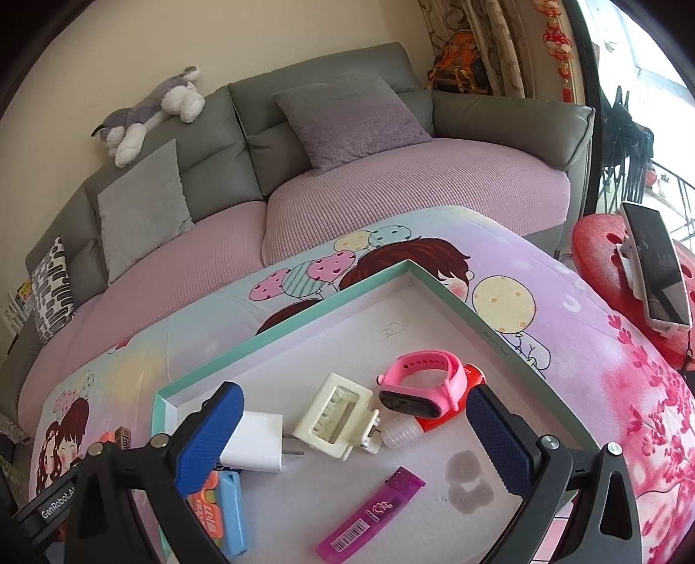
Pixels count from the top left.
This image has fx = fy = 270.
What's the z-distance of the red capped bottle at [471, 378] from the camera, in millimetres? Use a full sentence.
The depth of the red capped bottle at [471, 378] is 152 millimetres.
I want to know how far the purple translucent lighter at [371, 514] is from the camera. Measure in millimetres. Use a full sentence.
The purple translucent lighter at [371, 514] is at a depth of 122 millimetres.
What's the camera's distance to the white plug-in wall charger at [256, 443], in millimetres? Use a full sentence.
The distance between the lens and the white plug-in wall charger at [256, 443] is 152 millimetres.
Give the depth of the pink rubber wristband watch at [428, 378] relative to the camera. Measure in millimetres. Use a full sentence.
Looking through the camera, the pink rubber wristband watch at [428, 378] is about 187 millimetres away.
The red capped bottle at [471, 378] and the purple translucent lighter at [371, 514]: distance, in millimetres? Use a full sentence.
The direct distance between the red capped bottle at [471, 378] and the purple translucent lighter at [371, 514] works out to 105 millimetres.
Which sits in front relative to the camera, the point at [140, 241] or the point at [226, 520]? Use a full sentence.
For the point at [140, 241] versus the point at [226, 520], closer to the camera is the point at [226, 520].
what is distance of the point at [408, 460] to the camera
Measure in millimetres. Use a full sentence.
From the look of it, the point at [408, 460] is 150 millimetres from the camera.
